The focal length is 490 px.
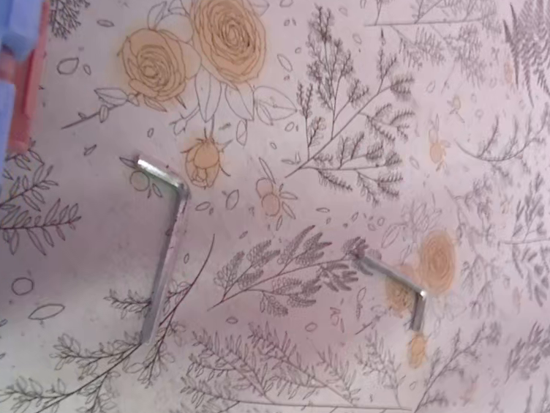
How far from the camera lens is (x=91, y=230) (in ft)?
0.606

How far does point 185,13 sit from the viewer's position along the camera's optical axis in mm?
217

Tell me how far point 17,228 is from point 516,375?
36.0 centimetres

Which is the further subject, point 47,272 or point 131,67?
point 131,67

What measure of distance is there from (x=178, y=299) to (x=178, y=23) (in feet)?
0.350

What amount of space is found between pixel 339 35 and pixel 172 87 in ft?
0.354

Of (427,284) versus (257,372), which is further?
(427,284)

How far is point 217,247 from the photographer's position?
216 mm

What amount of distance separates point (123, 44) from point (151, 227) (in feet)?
0.218

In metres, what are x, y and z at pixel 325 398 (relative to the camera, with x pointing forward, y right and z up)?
(0.246, 0.026, -0.094)

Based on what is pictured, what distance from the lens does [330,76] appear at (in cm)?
26.6

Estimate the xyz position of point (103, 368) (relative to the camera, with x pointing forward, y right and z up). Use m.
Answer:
(0.182, -0.064, -0.057)

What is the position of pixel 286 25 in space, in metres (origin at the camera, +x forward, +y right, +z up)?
(0.251, 0.006, 0.081)

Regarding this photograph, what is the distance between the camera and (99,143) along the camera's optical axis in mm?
190

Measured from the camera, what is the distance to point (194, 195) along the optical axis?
0.693 ft

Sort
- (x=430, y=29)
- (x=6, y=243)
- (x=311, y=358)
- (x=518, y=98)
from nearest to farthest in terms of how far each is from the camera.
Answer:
(x=6, y=243)
(x=311, y=358)
(x=430, y=29)
(x=518, y=98)

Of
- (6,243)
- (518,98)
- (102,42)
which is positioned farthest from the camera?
(518,98)

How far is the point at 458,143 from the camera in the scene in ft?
1.108

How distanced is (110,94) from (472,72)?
10.31 inches

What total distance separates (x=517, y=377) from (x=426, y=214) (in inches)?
6.43

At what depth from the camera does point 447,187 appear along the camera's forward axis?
32.5cm

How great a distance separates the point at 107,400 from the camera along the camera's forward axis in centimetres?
18.1

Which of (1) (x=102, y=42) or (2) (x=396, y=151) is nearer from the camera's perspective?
(1) (x=102, y=42)
